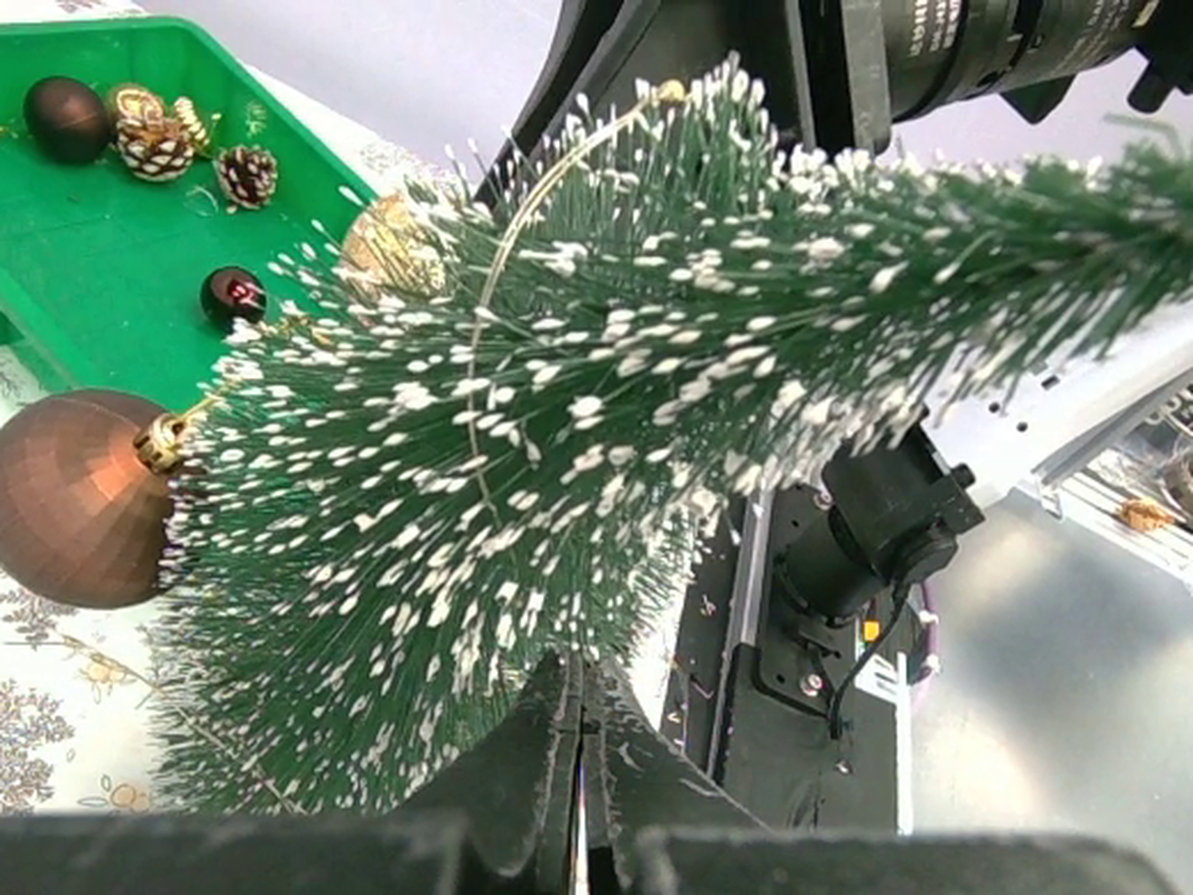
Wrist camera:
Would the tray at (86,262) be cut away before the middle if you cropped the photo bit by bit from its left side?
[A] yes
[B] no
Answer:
A
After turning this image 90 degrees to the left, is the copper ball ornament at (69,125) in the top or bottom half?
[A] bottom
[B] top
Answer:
A
